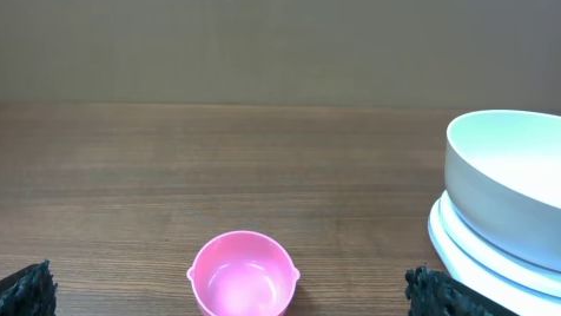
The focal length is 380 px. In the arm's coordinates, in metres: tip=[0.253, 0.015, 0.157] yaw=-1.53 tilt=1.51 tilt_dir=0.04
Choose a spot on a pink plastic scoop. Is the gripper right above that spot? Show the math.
Pink plastic scoop: at (244, 275)
Where the gripper would land: below the picture
Offset right in the picture: about 0.002 m
Offset up in the picture: about 0.147 m
Picture right, in the arm's axes = (cos(yaw), sin(yaw)) = (cos(-1.53), sin(-1.53)) = (0.041, -0.999)
Picture up, in the arm's axes = (-sin(yaw), cos(yaw)) = (0.999, 0.041)
Move = offset right * picture right + offset up * picture up = 0.002 * (0.041, -0.999) + 0.147 * (0.999, 0.041) = (0.147, 0.004) m
Goal = tip + move = (0.253, 0.015) + (0.147, 0.004) = (0.400, 0.019) m
Length of the move = sqrt(0.147^2 + 0.004^2) = 0.147 m
Lined up (within 0.02 m)? 0.147 >= 0.02, so no
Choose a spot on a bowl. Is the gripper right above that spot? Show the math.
Bowl: at (529, 160)
Where the gripper would land: below the picture
Offset right in the picture: about 0.270 m
Offset up in the picture: about 0.240 m
Picture right, in the arm's axes = (cos(yaw), sin(yaw)) = (cos(-1.53), sin(-1.53)) = (0.041, -0.999)
Picture up, in the arm's axes = (-sin(yaw), cos(yaw)) = (0.999, 0.041)
Move = offset right * picture right + offset up * picture up = 0.270 * (0.041, -0.999) + 0.240 * (0.999, 0.041) = (0.251, -0.260) m
Goal = tip + move = (0.253, 0.015) + (0.251, -0.260) = (0.504, -0.245) m
Length of the move = sqrt(0.251^2 + (-0.260)^2) = 0.361 m
Lined up (within 0.02 m)? 0.361 >= 0.02, so no
